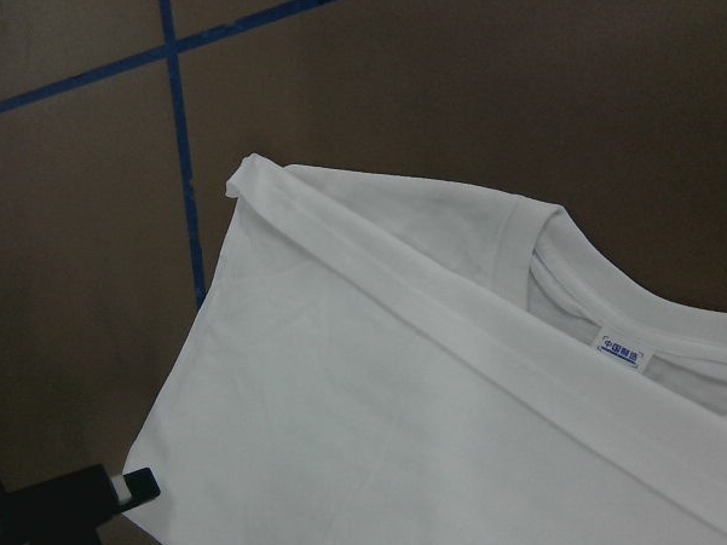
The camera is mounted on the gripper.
Input: From this vantage point, how far off is pixel x=57, y=127?
Output: 45.6 cm.
Input: Pixel x=353, y=135: less than 20 cm from camera? Reply YES or NO.
Output: NO
Input: camera to the collar distance pls
Output: The collar sits about 29.5 cm away.
